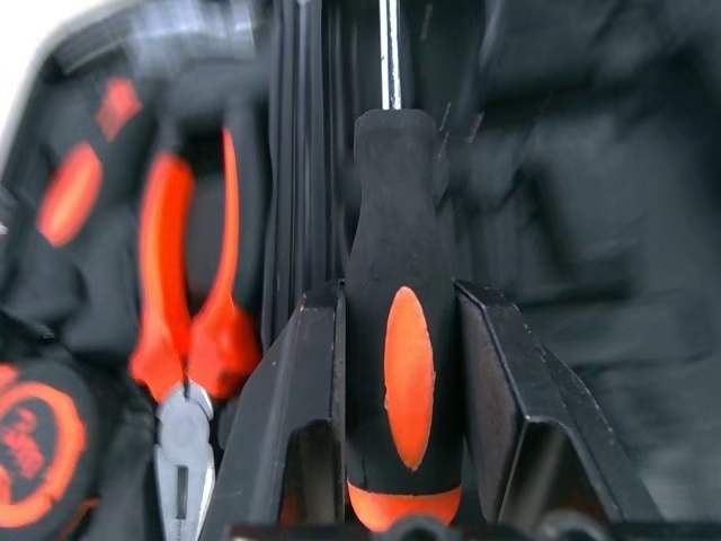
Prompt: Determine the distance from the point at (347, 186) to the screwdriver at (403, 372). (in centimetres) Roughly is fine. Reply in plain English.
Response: The distance from the point at (347, 186) to the screwdriver at (403, 372) is 8 centimetres.

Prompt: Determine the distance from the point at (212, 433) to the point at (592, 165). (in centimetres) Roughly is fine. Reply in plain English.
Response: The distance from the point at (212, 433) to the point at (592, 165) is 13 centimetres.

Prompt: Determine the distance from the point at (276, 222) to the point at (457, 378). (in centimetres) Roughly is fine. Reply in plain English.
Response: The distance from the point at (276, 222) to the point at (457, 378) is 8 centimetres.

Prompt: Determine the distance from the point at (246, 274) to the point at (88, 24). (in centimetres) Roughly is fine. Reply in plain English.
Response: The distance from the point at (246, 274) to the point at (88, 24) is 15 centimetres.

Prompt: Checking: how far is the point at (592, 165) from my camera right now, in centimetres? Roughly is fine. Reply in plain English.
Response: The point at (592, 165) is at a depth of 12 centimetres.

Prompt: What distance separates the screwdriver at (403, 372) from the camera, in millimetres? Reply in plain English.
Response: Measured from the camera, the screwdriver at (403, 372) is 76 millimetres away.

